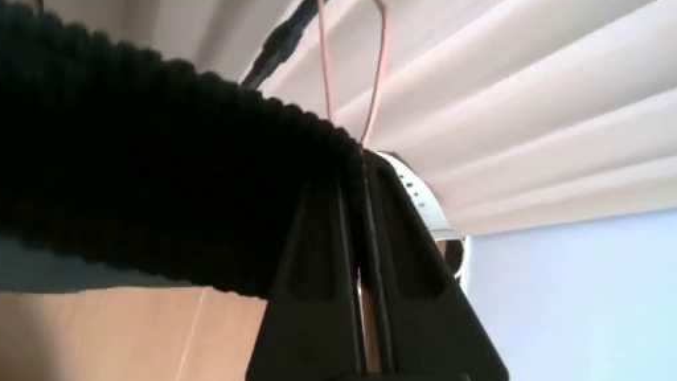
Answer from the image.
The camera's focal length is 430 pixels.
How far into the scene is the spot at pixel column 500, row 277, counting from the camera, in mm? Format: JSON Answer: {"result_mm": 1222}
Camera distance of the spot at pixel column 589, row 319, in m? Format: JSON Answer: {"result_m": 1.026}
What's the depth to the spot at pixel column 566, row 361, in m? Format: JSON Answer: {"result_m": 1.018}
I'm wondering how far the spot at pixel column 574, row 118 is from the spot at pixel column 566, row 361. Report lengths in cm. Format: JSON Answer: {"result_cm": 58.6}
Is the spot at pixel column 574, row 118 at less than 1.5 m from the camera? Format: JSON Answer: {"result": true}
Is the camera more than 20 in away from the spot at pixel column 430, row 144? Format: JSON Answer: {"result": true}
